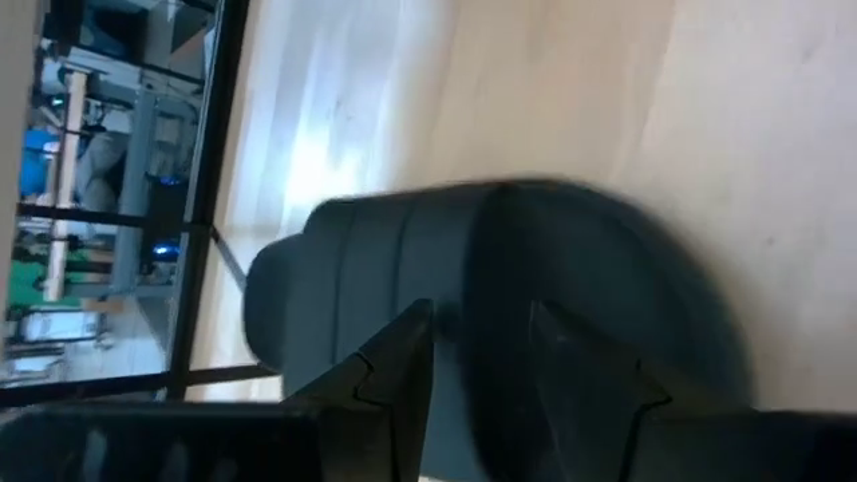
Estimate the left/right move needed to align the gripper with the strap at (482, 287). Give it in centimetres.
Right: 0.3 cm.
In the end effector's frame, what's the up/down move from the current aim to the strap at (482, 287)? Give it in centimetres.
Up: 0.8 cm.
